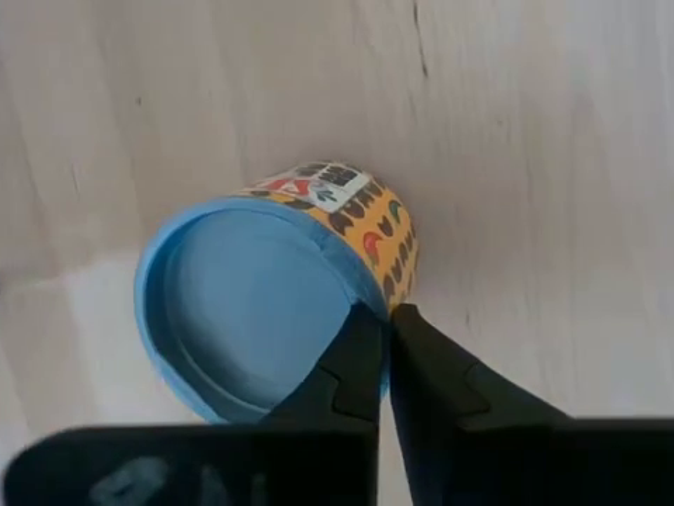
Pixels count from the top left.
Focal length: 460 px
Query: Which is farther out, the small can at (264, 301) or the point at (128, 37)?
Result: the point at (128, 37)
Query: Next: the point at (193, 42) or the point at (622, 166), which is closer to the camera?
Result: the point at (622, 166)
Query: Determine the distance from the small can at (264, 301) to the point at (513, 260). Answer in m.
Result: 0.077 m
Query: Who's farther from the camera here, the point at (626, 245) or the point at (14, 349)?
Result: the point at (14, 349)
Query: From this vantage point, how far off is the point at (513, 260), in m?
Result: 0.140 m
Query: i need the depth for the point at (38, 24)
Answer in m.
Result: 0.170 m
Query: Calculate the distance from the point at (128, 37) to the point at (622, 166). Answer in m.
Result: 0.166 m
